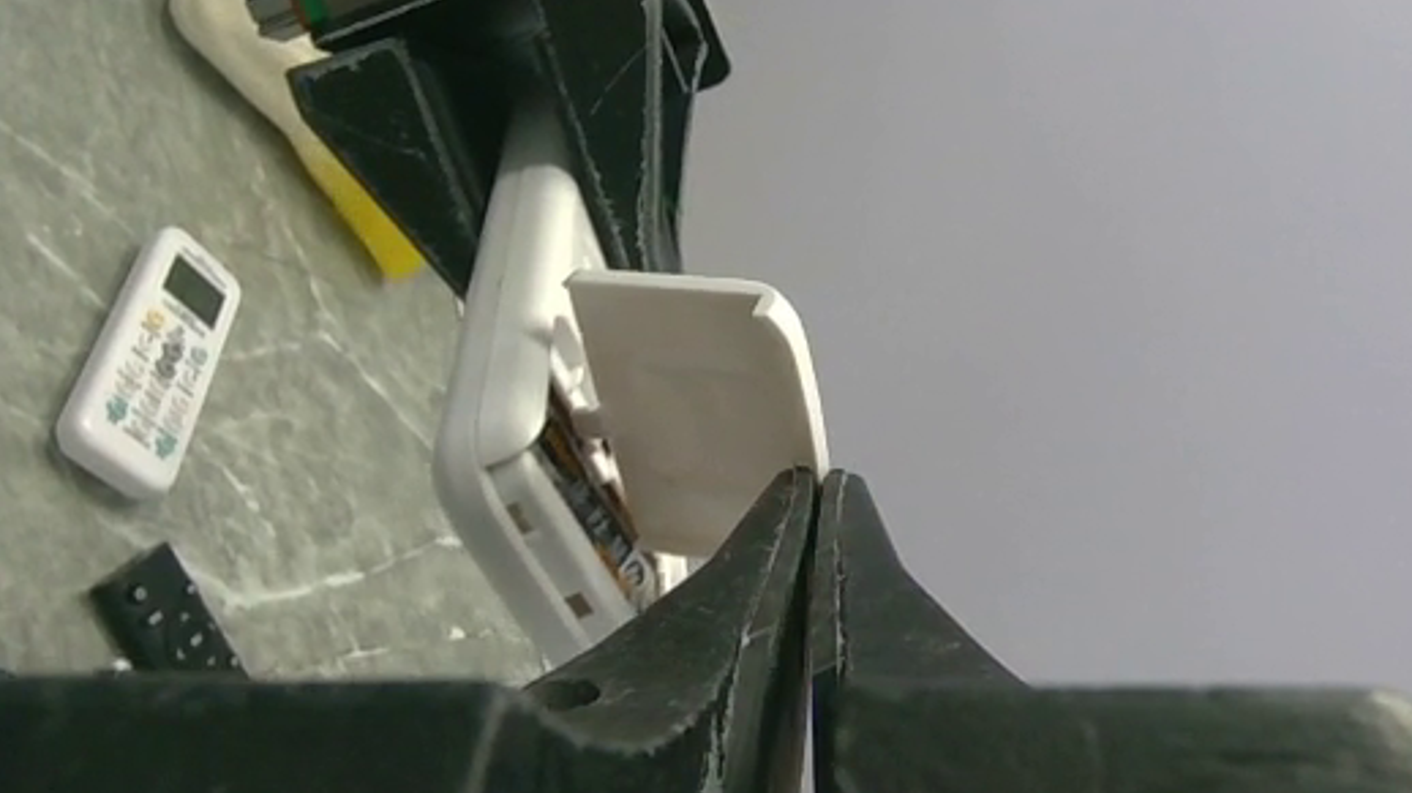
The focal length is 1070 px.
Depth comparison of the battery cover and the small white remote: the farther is the small white remote.
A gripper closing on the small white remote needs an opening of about 4.8 centimeters.
